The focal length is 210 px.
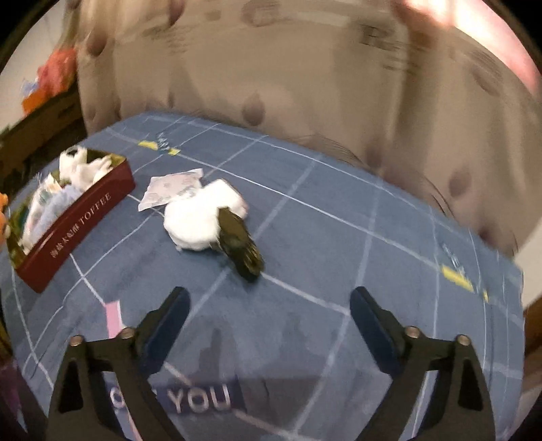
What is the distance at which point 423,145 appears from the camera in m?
0.27

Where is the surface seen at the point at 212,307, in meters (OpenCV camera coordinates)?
(-0.051, 0.069, 0.174)

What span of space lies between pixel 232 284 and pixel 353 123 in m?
0.34

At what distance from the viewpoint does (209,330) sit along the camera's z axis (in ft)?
0.52

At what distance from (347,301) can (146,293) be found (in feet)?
0.65

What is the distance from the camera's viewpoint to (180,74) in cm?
38.8

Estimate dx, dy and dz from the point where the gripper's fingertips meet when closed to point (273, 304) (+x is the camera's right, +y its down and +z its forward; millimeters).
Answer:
(2, 31, 54)

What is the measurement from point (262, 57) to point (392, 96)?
0.825 ft

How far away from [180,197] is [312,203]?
0.573ft

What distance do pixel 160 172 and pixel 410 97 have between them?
0.43 metres

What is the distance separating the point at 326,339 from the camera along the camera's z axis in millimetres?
162

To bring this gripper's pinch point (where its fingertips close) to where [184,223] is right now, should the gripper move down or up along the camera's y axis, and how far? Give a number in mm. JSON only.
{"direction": "up", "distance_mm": 44}

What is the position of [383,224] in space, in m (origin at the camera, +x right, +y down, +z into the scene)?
(0.165, -0.009, 0.272)

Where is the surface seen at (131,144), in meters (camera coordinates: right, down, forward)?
(-0.316, -0.196, 0.369)

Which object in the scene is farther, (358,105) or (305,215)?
(358,105)

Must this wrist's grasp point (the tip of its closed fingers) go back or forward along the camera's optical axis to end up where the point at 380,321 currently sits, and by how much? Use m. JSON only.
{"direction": "back", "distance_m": 0.055}

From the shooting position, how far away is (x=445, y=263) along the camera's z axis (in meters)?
0.23

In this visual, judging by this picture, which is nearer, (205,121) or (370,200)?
(370,200)

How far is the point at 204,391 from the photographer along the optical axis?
122 mm

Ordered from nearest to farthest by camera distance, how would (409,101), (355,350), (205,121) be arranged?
(355,350) < (409,101) < (205,121)

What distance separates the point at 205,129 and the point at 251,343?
17.16 inches

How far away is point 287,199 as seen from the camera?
0.930 ft

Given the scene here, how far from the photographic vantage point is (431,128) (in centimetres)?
24.3

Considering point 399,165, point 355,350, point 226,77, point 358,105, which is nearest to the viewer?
point 355,350

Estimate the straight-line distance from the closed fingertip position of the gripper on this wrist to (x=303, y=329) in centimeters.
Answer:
7.0

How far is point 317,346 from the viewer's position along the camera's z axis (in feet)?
0.52
